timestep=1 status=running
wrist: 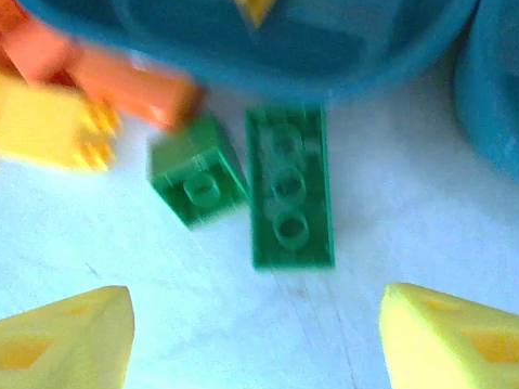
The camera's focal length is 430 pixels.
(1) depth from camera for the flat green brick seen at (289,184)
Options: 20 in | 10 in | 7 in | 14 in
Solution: 7 in
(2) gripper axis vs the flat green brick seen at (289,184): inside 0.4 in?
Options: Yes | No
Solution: No
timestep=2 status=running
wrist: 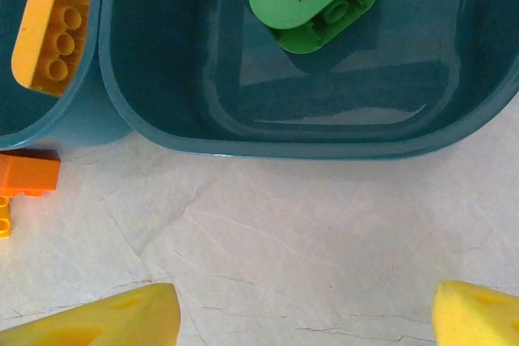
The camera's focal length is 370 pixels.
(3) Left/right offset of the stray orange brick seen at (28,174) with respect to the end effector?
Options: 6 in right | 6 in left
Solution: 6 in left
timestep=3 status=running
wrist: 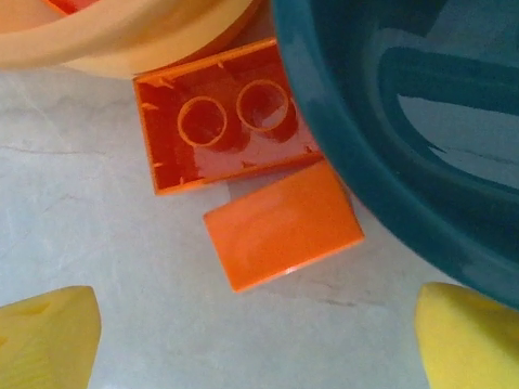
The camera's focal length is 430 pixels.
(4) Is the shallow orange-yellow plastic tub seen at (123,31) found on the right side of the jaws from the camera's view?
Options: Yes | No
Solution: No
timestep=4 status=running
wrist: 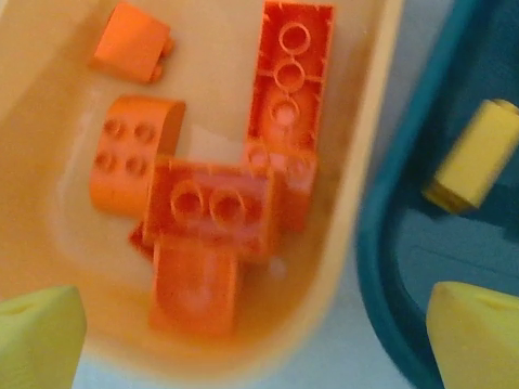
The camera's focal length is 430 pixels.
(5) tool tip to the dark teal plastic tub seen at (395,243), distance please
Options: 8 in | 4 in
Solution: 4 in
